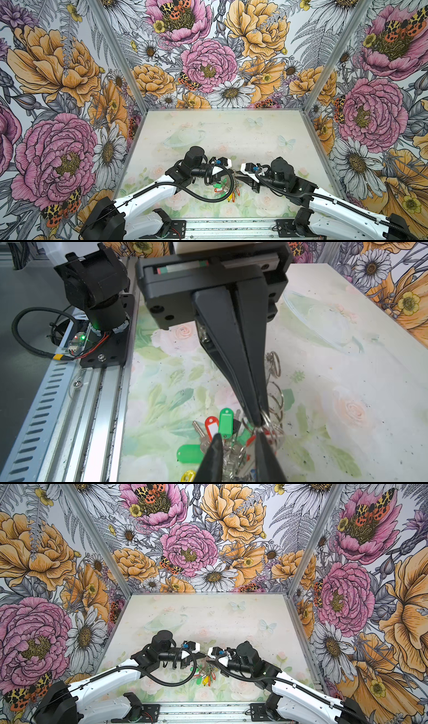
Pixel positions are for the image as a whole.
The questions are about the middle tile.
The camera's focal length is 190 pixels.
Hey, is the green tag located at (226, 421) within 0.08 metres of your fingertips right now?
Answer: No.
